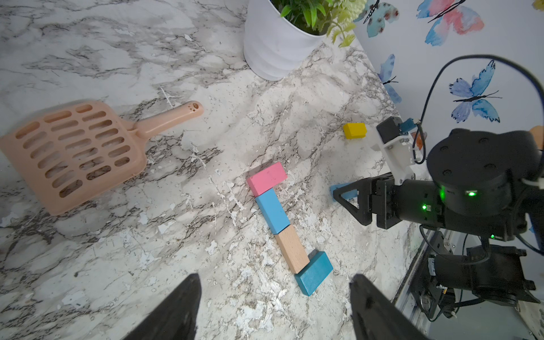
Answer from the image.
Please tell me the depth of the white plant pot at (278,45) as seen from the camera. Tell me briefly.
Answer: Looks like 28.5 centimeters.
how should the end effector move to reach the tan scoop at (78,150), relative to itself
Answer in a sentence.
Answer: The tan scoop at (78,150) is 19.7 centimeters left, 2.1 centimeters up and 11.8 centimeters forward.
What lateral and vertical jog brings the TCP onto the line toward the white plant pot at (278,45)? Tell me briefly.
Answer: About 0.6 centimeters right and 11.9 centimeters up.
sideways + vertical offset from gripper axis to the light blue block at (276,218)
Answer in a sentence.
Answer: It's 0.3 centimeters right and 9.4 centimeters down in the gripper's frame.
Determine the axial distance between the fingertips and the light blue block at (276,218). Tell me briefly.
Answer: About 15.9 centimeters along the axis.
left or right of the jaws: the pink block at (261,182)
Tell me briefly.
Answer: Left, that's it.
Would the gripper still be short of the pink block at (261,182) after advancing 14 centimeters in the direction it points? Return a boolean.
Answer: true
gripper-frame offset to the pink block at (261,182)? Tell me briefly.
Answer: Shift 1.9 centimeters left, 5.2 centimeters down and 18.6 centimeters forward.
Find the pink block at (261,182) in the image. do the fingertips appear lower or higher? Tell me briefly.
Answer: In the image, the fingertips appear lower than the pink block at (261,182).
